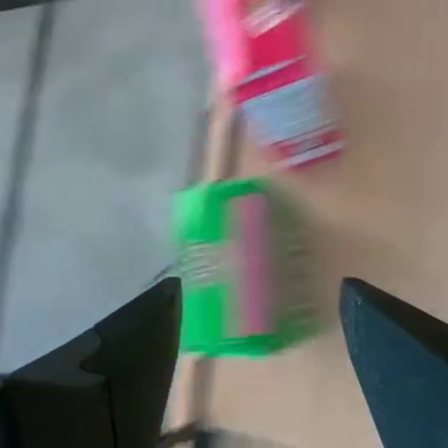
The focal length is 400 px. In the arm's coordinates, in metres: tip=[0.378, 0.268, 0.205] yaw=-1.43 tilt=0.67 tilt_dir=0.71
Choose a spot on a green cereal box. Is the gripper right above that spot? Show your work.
Green cereal box: pixel (240, 269)
Spot straight below the gripper: (349, 304)
Gap right in the picture ~ -0.023 m
Gap up in the picture ~ 0.012 m
Picture right, in the arm's axes = (cos(yaw), sin(yaw)) = (cos(-1.43), sin(-1.43)) = (0.140, -0.990)
Picture up, in the arm's axes = (-sin(yaw), cos(yaw)) = (0.990, 0.140)
Move = gap right * picture right + gap up * picture up = -0.023 * (0.140, -0.990) + 0.012 * (0.990, 0.140) = (0.009, 0.024) m
Goal = tip + move = (0.378, 0.268) + (0.009, 0.024) = (0.387, 0.292) m
Distance to move = sqrt(0.009**2 + 0.024**2) = 0.026 m
Lined up (within 0.02 m)? 0.026 >= 0.02, so no
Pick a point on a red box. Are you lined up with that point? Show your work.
Red box: pixel (279, 86)
Spot straight below the gripper: (349, 304)
Gap right in the picture ~ -0.007 m
Gap up in the picture ~ 0.088 m
Picture right, in the arm's axes = (cos(yaw), sin(yaw)) = (cos(-1.43), sin(-1.43)) = (0.140, -0.990)
Picture up, in the arm's axes = (-sin(yaw), cos(yaw)) = (0.990, 0.140)
Move = gap right * picture right + gap up * picture up = -0.007 * (0.140, -0.990) + 0.088 * (0.990, 0.140) = (0.086, 0.019) m
Goal = tip + move = (0.378, 0.268) + (0.086, 0.019) = (0.464, 0.287) m
Distance to move = sqrt(0.086**2 + 0.019**2) = 0.088 m
Lined up (within 0.02 m)? 0.088 >= 0.02, so no
